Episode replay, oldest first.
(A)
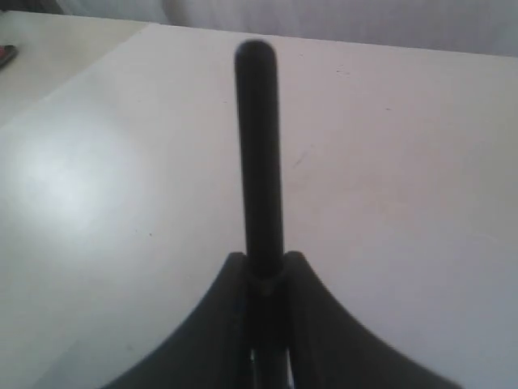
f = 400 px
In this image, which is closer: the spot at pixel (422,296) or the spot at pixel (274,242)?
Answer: The spot at pixel (274,242)
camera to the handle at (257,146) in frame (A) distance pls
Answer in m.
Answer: 0.089 m
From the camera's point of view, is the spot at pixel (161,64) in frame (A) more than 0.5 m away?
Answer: Yes
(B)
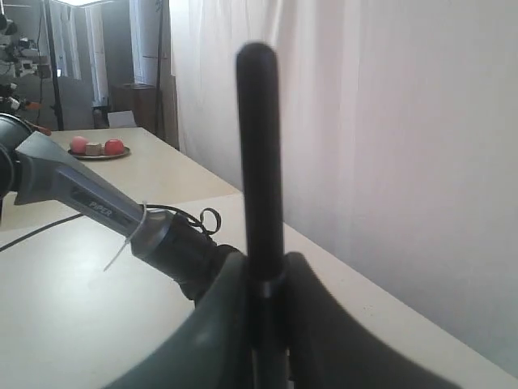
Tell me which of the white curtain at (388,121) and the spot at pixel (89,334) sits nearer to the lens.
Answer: The spot at pixel (89,334)
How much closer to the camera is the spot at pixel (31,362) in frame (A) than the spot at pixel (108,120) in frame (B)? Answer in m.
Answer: 2.758 m
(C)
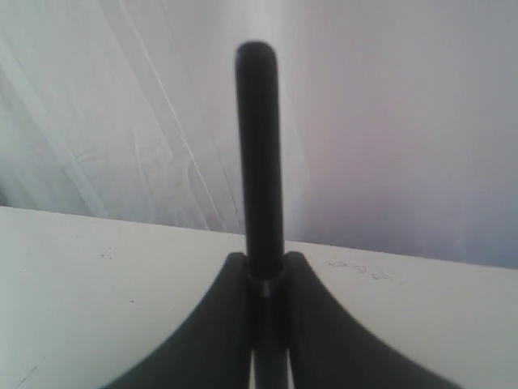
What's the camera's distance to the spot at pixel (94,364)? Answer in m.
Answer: 0.439 m
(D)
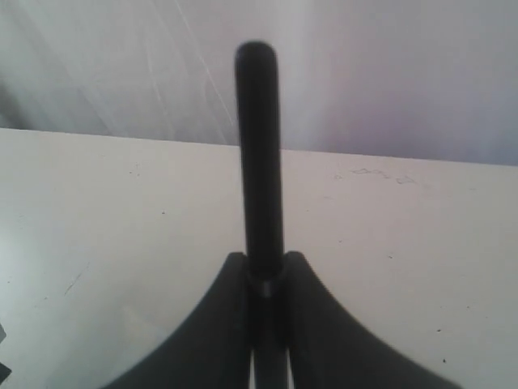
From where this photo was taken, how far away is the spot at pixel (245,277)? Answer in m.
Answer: 0.102 m
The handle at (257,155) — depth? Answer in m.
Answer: 0.090 m
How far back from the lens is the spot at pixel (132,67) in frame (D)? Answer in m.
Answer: 0.737 m
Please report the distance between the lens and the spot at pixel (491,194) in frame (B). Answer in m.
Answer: 0.693 m
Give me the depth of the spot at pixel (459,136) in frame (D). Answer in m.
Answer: 0.500 m
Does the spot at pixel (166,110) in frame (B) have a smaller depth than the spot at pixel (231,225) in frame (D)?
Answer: No
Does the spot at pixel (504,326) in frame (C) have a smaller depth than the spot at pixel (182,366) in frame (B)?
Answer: No
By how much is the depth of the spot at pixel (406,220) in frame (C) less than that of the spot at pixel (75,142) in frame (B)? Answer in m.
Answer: 1.347 m
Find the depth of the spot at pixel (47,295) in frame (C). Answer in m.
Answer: 0.571 m
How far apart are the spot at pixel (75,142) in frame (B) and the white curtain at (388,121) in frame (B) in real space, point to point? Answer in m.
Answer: 1.496 m
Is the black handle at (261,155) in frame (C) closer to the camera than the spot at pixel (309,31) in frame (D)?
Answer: Yes
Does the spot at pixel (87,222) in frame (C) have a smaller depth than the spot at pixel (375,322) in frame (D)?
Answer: No
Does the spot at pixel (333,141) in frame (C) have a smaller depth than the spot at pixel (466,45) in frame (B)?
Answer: Yes
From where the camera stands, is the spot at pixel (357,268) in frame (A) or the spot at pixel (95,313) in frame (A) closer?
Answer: The spot at pixel (357,268) in frame (A)
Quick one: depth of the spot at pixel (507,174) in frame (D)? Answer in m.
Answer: 0.395 m
